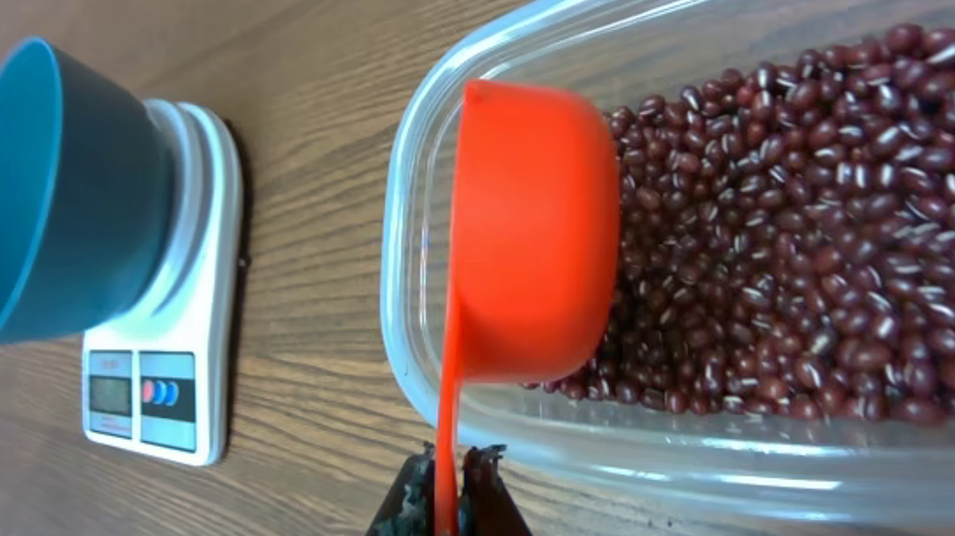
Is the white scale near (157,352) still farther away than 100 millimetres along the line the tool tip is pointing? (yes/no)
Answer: Yes
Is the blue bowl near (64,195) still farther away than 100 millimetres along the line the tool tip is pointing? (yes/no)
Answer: Yes
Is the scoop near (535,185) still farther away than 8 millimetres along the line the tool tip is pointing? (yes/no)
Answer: Yes
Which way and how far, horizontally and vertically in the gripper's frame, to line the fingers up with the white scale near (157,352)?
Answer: 182 millimetres left, then 107 millimetres down.
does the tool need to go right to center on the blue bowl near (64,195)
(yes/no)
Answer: No
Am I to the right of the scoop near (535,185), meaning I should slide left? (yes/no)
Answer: No
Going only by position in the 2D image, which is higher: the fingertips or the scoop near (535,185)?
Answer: The scoop near (535,185).
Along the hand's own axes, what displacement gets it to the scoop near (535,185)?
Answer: 12 millimetres right, then 46 millimetres up, then 20 millimetres forward.
